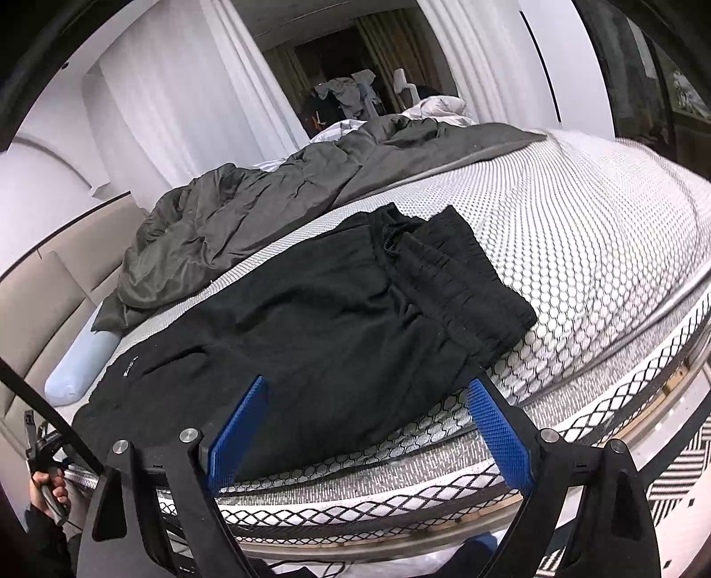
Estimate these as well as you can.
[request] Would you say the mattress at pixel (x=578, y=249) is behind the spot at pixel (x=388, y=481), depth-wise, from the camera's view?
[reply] yes
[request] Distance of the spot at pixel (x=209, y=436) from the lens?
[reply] ~6.8 cm
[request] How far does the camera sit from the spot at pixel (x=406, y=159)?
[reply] ~60.1 cm
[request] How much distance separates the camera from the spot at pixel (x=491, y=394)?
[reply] ~9.2 cm
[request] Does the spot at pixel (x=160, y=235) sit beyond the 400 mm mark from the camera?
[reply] yes
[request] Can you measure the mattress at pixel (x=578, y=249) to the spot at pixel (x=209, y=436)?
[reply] ~28.6 cm
